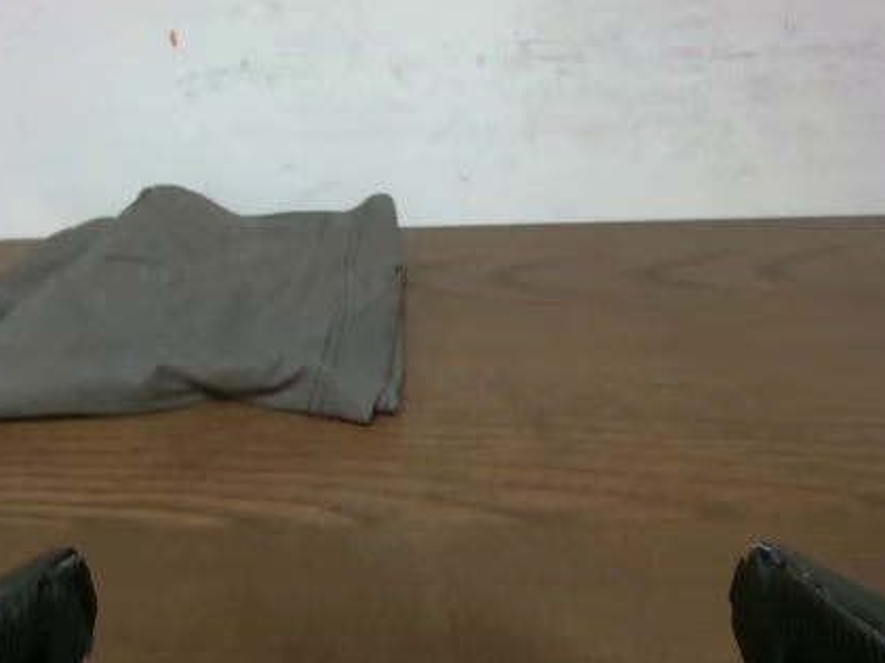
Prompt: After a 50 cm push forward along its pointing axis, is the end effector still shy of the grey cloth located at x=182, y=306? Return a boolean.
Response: false

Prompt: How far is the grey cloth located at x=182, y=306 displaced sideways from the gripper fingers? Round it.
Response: 15 cm to the left

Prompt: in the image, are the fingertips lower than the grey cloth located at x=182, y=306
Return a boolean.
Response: true

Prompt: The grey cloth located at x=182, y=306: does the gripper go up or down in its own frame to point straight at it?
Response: down

